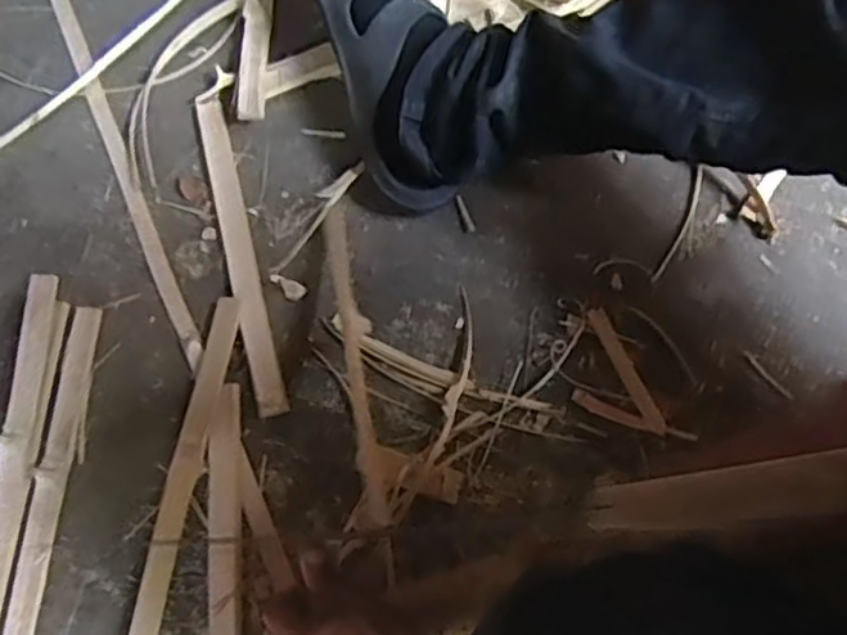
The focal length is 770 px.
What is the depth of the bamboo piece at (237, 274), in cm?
63.6
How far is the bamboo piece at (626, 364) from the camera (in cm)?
59.0
